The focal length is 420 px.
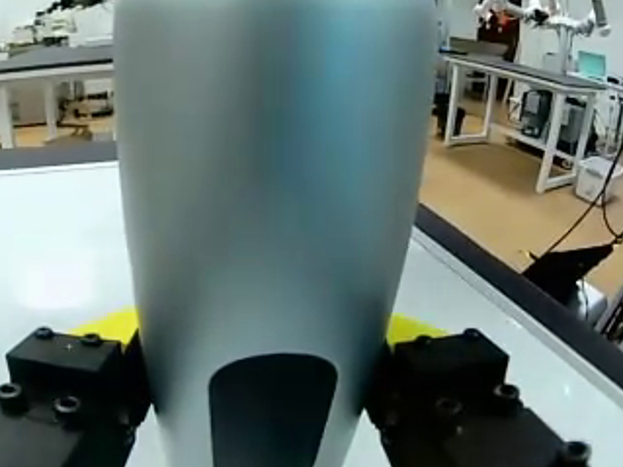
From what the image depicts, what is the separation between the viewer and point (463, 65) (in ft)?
9.554

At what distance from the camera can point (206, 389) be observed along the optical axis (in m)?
0.077

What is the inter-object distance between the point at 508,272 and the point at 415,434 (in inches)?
11.54

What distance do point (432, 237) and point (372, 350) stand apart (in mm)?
313

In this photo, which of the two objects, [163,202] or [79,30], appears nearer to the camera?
[163,202]

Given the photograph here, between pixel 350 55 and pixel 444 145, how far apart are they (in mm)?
3571

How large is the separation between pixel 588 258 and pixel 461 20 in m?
5.989

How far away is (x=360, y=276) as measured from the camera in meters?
0.073

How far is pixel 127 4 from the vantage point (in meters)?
0.052

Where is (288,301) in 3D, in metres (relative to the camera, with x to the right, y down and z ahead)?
(-0.004, 0.012, 0.069)

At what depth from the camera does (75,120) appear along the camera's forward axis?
325.4 centimetres

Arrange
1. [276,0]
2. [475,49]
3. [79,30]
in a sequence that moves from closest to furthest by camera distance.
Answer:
[276,0] → [79,30] → [475,49]

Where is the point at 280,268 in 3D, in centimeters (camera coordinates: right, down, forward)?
(-0.5, 0.6, 6.6)

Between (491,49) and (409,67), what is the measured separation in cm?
584.7

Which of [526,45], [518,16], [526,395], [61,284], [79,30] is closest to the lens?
[526,395]

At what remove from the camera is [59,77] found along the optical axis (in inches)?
46.67

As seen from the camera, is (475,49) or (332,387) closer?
(332,387)

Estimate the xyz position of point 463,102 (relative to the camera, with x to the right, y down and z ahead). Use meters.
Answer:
(2.011, -1.609, 4.908)

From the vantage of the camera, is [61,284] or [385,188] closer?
[385,188]

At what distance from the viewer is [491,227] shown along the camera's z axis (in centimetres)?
207.5

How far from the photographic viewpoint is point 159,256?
0.222ft

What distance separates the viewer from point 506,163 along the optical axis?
3.074 meters
